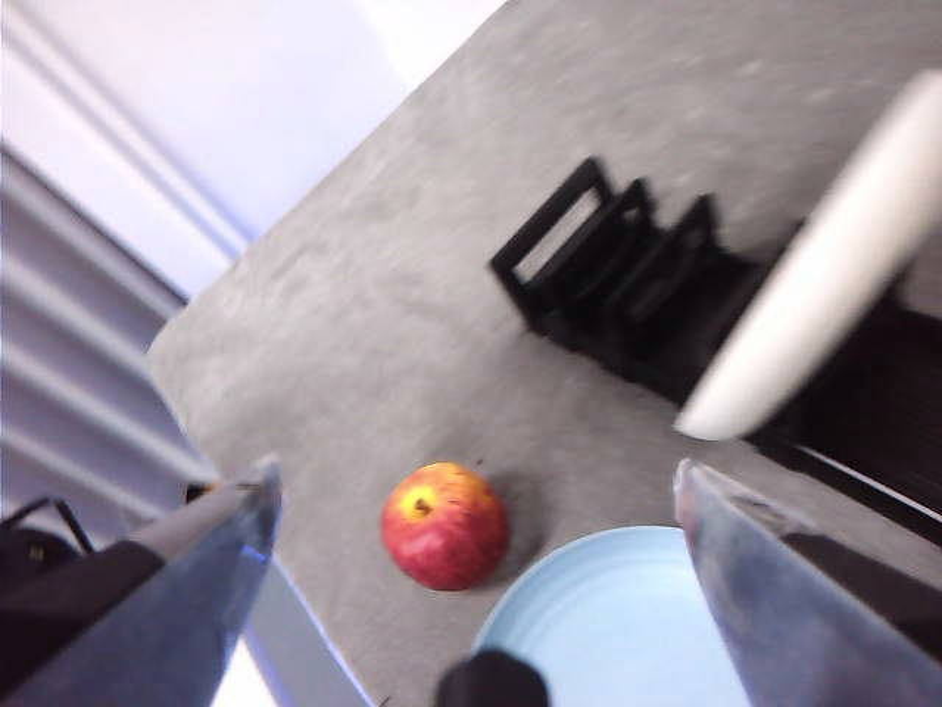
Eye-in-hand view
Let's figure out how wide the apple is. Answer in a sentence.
Measured across, the apple comes to 7.7 cm.
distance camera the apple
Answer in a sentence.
The distance between the lens and the apple is 37.6 cm.
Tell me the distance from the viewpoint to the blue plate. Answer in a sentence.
The blue plate has a depth from the camera of 35.9 cm.
